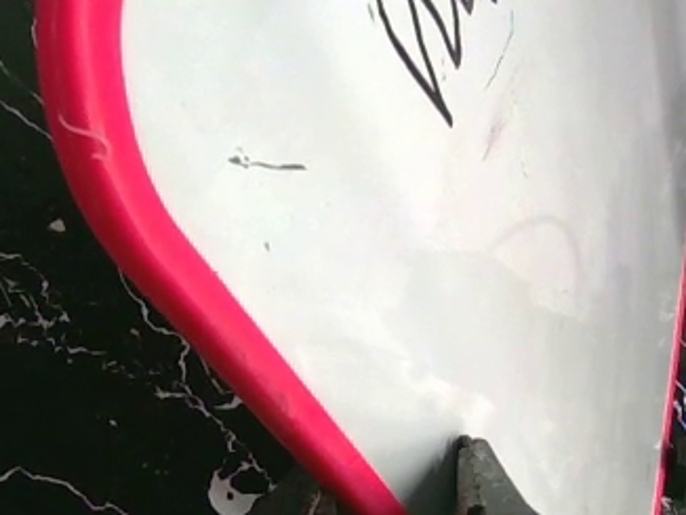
The camera sees the spot at column 552, row 444 at a depth of eight inches.
Measured from the camera, the farther of the spot at column 384, row 112 and the spot at column 15, row 125 is the spot at column 15, row 125.
The camera is separated from the spot at column 344, row 345 by four inches.
The spot at column 562, row 186 and the spot at column 308, row 253 sit about five inches from each other.
